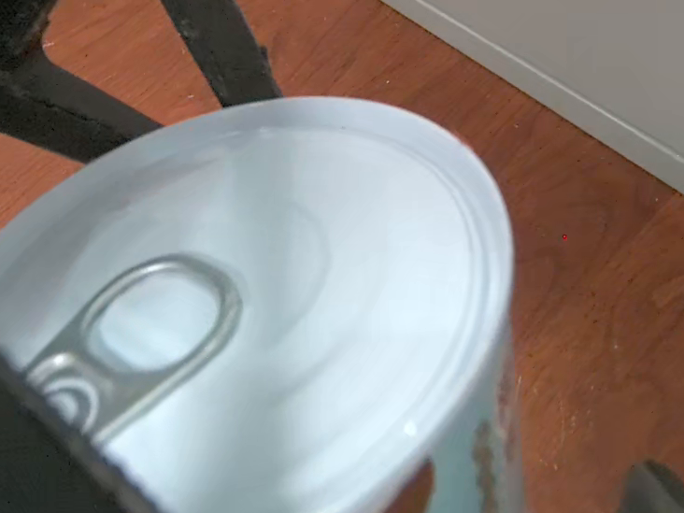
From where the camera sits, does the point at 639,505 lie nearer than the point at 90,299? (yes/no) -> no
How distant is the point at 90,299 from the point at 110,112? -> That's roughly 2.0 inches.
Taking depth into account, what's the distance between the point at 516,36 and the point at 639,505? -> Close to 11.0 inches.
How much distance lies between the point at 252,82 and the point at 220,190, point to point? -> 1.0 inches or so.
